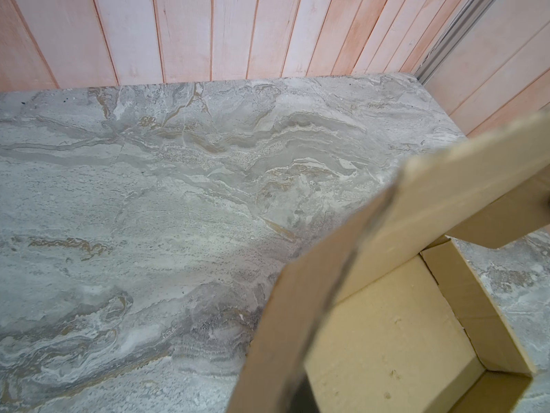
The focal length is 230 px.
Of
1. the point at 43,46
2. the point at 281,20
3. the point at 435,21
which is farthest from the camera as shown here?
the point at 435,21

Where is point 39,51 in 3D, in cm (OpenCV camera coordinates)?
(-28.5, -17.6, 29.1)

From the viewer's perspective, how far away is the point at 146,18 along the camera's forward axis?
31.4 centimetres

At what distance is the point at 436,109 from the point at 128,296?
2.493 feet

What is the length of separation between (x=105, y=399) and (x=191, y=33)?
422mm

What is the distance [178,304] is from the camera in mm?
243

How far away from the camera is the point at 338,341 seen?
25.7 centimetres

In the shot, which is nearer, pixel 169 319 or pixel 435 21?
pixel 169 319

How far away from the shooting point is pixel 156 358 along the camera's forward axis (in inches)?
8.58

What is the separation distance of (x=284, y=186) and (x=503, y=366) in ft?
1.130

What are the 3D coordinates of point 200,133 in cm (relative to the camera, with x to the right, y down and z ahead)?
(-11.1, -10.1, 35.3)

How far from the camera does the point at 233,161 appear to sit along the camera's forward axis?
346mm

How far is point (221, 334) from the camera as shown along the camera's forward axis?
24.1 cm

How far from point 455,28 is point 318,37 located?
1.391ft

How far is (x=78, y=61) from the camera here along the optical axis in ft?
1.036

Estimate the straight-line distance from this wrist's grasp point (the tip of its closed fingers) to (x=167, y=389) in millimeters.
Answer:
185

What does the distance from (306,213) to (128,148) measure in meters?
0.254

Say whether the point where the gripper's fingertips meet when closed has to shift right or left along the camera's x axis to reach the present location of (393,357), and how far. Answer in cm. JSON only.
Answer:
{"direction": "right", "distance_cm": 13.9}

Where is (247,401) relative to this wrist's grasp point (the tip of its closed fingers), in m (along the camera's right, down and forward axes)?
(-0.016, 0.047, 0.033)

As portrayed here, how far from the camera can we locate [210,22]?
352mm

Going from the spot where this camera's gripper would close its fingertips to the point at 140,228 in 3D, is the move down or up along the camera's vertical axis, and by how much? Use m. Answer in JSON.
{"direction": "up", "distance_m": 0.030}

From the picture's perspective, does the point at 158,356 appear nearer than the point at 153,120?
Yes

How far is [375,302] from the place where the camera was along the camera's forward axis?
288 millimetres

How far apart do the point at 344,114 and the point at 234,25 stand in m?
0.248

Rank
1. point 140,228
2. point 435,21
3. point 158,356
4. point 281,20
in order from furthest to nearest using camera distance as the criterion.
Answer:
point 435,21
point 281,20
point 140,228
point 158,356

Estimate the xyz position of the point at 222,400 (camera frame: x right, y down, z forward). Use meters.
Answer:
(-0.050, 0.172, 0.216)

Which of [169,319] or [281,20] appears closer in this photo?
[169,319]
